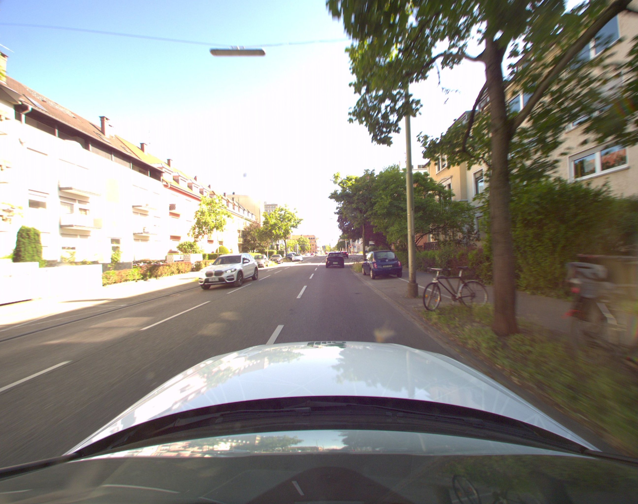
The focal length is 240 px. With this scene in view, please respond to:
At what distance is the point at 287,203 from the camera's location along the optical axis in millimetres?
45743

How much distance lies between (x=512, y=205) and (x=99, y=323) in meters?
11.2

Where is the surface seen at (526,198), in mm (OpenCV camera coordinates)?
(5556, -1401, 6527)

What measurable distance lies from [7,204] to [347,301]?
66.5ft

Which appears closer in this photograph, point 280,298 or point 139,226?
point 280,298

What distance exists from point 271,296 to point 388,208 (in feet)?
37.3

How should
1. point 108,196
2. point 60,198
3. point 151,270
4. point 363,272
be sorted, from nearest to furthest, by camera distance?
1. point 363,272
2. point 151,270
3. point 60,198
4. point 108,196

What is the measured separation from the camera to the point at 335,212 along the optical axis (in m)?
21.3

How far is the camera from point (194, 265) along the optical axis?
23034mm

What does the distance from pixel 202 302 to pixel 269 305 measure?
2558 millimetres

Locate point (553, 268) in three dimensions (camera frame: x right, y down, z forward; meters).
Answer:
(6.13, 0.47, 6.37)

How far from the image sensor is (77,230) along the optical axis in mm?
18848

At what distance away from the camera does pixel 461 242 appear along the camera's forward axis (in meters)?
21.8

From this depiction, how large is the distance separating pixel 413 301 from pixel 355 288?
10.5 ft

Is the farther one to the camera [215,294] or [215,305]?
[215,294]

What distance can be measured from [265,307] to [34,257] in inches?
565

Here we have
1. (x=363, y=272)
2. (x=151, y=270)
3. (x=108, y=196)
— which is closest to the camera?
(x=363, y=272)

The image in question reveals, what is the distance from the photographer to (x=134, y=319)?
6088 mm

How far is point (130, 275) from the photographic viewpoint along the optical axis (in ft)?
48.0

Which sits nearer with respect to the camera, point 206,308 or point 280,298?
point 206,308

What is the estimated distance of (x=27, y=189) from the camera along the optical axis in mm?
15733

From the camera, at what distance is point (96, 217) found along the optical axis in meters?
20.4

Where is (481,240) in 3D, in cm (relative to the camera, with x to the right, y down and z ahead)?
(570, -37, 858)
